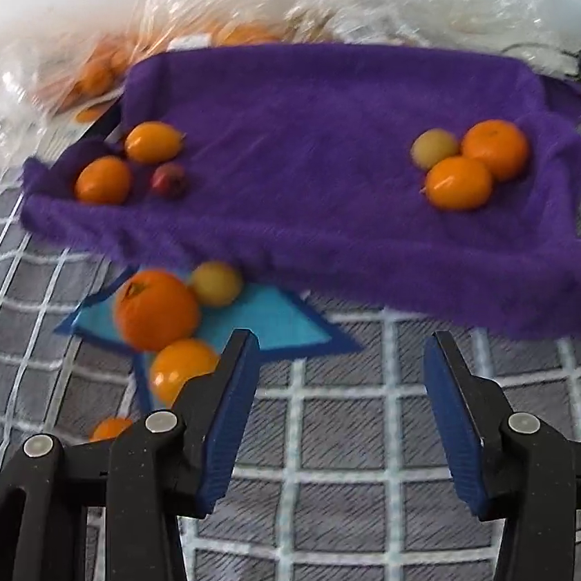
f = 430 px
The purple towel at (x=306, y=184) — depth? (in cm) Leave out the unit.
26.1

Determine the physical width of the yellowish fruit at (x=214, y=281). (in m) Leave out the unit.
0.025

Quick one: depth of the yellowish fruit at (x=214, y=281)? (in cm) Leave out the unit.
20.2

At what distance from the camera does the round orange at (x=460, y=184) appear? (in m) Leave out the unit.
0.222

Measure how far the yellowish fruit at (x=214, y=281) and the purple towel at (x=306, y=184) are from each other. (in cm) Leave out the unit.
8.9

